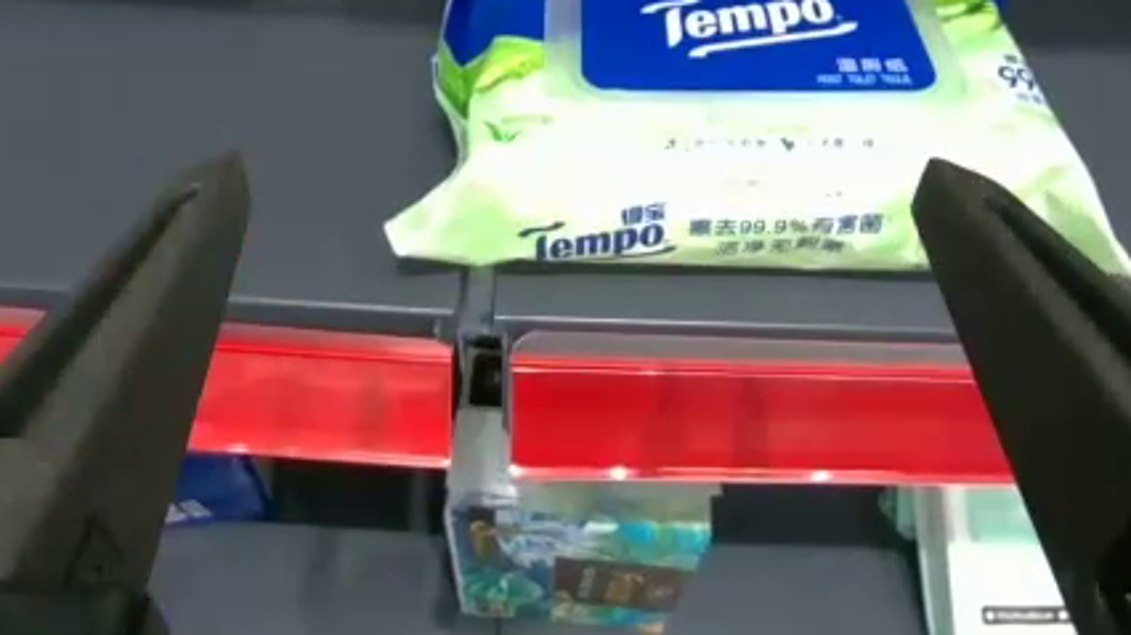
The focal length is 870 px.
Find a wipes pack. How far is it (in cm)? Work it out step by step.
Position in the image: (707, 107)
Endpoints: (443, 109), (1054, 119)
Apparent span = sqrt((1054 - 443)^2 + (119 - 109)^2) = 611 px
True span: about 16.8 cm
Distance from the camera = focal length * true span / apparent span = 870 * 16.8 / 611 = 23.9 cm
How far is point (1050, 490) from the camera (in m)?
0.09
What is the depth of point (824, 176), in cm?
22.9
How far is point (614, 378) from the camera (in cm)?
24.2
